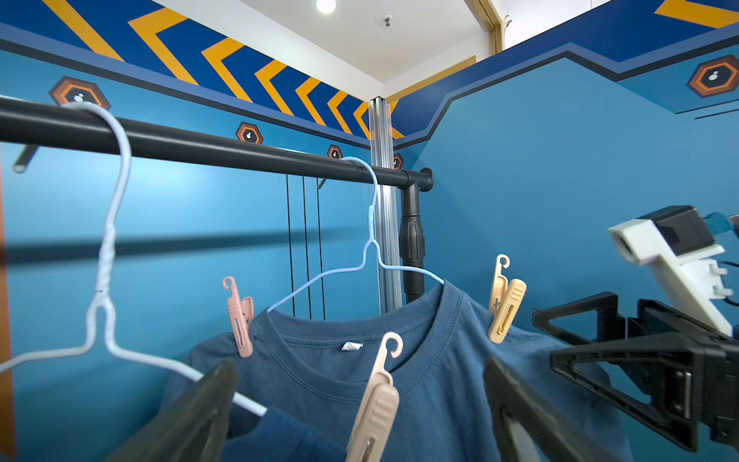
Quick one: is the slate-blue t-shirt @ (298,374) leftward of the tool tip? yes
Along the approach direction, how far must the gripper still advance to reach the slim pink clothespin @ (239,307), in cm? 13.3cm
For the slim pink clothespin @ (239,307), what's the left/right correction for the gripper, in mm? 121mm to the left
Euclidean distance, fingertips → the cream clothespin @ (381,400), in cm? 3.9cm
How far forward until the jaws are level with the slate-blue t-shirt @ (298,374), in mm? 97mm
